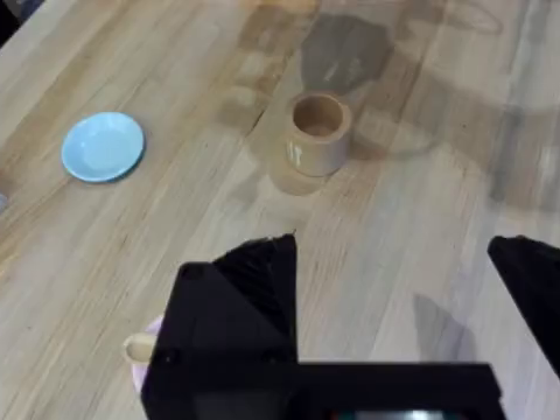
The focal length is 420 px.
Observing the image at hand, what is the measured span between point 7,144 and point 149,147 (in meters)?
0.15

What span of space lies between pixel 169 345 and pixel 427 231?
312mm

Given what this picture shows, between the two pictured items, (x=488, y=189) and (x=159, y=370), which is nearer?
(x=159, y=370)

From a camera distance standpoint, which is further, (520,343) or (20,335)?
(20,335)

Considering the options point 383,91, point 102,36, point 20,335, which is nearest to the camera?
point 20,335

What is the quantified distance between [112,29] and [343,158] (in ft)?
1.04

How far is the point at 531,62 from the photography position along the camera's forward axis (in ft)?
1.49

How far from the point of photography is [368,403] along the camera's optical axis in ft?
0.27

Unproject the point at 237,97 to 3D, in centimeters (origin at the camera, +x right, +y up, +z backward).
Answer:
(-4.5, 11.9, -45.3)

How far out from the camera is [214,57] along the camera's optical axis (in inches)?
18.85

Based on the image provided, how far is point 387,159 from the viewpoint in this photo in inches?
16.17

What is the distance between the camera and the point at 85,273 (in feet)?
1.24

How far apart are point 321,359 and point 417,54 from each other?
34.1 cm

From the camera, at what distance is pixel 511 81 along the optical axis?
1.454 feet

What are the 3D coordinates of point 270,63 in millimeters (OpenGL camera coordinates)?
(-10, 161, -471)

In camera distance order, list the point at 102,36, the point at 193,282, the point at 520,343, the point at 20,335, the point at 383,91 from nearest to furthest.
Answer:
1. the point at 193,282
2. the point at 520,343
3. the point at 20,335
4. the point at 383,91
5. the point at 102,36

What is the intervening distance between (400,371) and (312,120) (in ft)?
1.07

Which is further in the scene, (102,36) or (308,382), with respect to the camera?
(102,36)

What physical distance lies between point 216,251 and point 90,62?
275mm

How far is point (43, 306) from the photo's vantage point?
368 mm

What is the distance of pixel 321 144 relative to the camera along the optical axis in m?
0.36

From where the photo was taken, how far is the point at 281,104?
44.6 cm

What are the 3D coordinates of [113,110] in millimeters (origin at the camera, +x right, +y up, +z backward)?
(-174, 105, -455)
